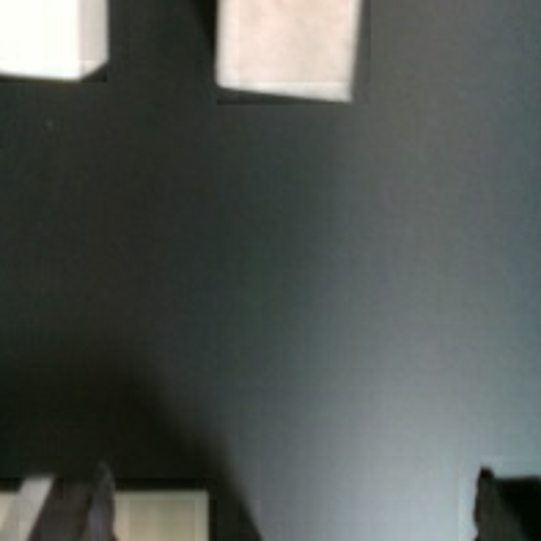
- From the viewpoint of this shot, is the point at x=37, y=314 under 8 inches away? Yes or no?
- yes
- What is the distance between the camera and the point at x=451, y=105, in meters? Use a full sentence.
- Relative to the camera, the point at x=451, y=105 sits at a depth of 0.139 meters.
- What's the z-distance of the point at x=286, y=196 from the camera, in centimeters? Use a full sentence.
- The estimated depth of the point at x=286, y=196 from the camera is 13.7 centimeters.
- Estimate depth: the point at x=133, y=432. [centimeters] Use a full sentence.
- The point at x=133, y=432 lies at roughly 14.4 centimeters from the camera.
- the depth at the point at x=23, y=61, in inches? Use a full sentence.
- Along the camera's viewing axis, the point at x=23, y=61 is 3.6 inches out.
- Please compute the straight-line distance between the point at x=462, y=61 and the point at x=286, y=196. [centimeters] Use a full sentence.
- Measured point to point, the point at x=462, y=61 and the point at x=286, y=196 are 6.0 centimeters apart.
